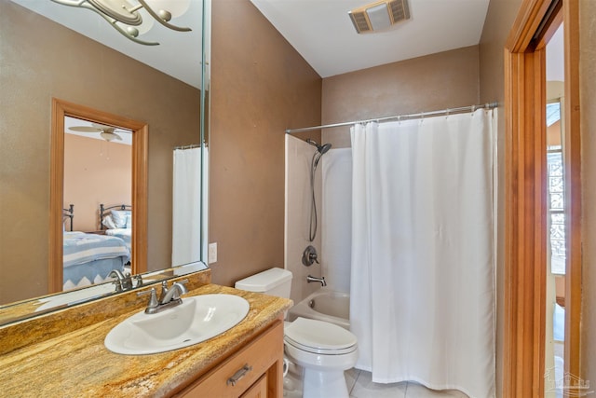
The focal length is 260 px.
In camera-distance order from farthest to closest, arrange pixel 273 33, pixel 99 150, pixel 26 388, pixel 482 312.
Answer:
pixel 273 33 > pixel 482 312 > pixel 99 150 > pixel 26 388

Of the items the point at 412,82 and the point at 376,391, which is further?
the point at 412,82

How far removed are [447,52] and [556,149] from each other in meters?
1.69

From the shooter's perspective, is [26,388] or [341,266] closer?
[26,388]

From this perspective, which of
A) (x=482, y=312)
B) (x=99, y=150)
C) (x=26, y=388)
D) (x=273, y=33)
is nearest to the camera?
(x=26, y=388)

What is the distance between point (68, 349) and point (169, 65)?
1.24 metres

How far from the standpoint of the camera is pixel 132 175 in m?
1.16

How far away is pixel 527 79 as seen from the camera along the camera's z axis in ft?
3.89

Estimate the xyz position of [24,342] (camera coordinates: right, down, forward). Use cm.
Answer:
(-81, 42, 76)

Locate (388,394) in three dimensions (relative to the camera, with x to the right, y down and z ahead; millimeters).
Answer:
(608, 1310, 1730)

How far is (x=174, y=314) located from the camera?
40.8 inches

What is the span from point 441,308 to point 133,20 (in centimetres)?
234

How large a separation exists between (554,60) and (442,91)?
4.41ft

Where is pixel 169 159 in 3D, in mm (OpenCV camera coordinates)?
(-653, -198, 1308)

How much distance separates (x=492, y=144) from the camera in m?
1.61

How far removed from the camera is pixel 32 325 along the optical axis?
0.78 meters

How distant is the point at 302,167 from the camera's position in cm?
241

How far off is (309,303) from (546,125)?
203 centimetres

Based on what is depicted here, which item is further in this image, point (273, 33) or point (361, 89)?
point (361, 89)

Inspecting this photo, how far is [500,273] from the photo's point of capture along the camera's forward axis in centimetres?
146

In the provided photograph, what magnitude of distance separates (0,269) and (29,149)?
377 millimetres

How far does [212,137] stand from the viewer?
1461 mm

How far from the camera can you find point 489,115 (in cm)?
159
